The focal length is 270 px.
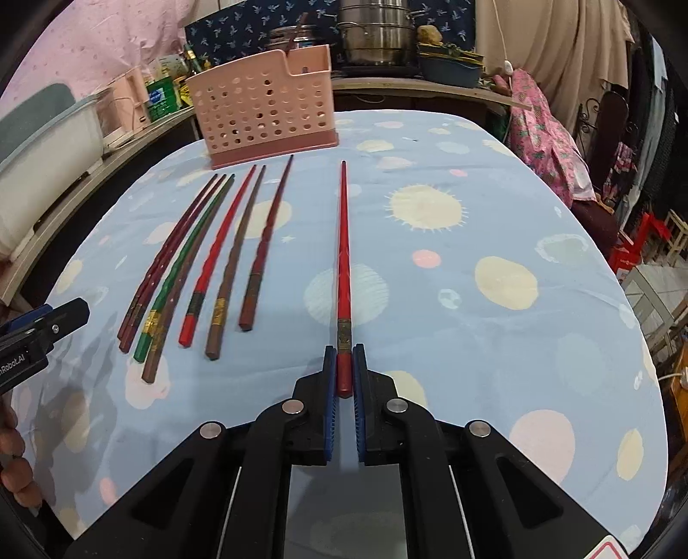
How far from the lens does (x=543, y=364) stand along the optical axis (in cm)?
11.3

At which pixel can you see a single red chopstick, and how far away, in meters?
(343,258), 0.169 meters

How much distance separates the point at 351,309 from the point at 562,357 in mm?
131

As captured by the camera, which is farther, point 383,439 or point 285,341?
point 285,341

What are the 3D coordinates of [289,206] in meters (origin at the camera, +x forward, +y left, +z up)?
(0.224, 0.050, 0.073)

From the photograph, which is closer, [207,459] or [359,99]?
[207,459]

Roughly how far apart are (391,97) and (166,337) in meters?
0.889

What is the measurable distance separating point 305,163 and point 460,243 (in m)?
0.201

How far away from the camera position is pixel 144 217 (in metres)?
0.262

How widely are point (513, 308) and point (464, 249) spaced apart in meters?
0.055

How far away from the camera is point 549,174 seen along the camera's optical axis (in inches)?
27.12

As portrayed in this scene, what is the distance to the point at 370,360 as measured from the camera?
129 millimetres

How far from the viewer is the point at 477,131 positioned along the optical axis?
1.162 feet

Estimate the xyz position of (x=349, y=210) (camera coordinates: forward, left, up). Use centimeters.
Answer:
(21.1, -0.3, 6.4)

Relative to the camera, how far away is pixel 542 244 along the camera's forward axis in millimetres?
170

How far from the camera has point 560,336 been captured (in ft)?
0.397

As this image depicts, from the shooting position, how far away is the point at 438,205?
0.207m

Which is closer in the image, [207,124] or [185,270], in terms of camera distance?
[185,270]
